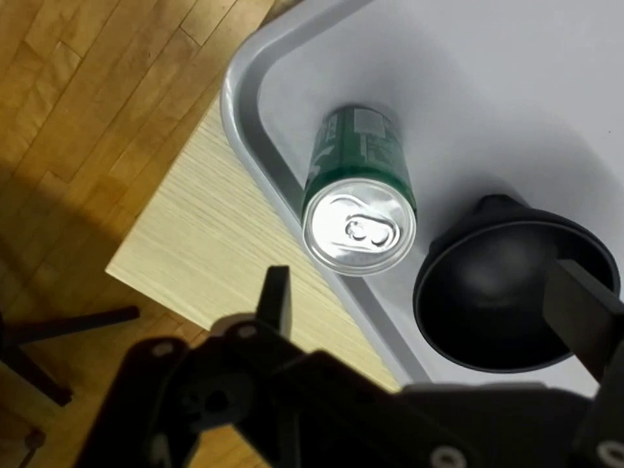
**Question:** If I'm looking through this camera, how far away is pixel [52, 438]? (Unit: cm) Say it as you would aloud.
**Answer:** One hundred seventy-nine centimetres.

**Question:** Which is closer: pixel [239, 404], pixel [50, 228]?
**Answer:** Pixel [239, 404].

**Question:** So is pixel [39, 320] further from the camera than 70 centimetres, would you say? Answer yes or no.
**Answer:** Yes.

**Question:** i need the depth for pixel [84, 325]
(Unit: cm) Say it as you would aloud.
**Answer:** One hundred thirty-five centimetres.

